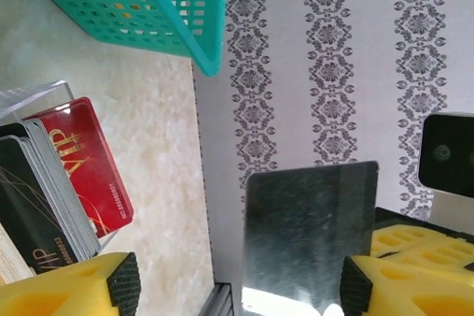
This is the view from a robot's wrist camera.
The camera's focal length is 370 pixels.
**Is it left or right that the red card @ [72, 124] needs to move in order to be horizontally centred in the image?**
Right

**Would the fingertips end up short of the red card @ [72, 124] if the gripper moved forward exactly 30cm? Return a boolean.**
False

